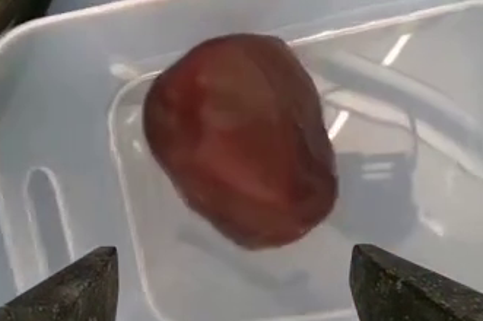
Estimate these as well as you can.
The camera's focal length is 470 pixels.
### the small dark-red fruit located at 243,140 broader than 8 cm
No

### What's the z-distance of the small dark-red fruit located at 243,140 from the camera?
Approx. 5.4 in

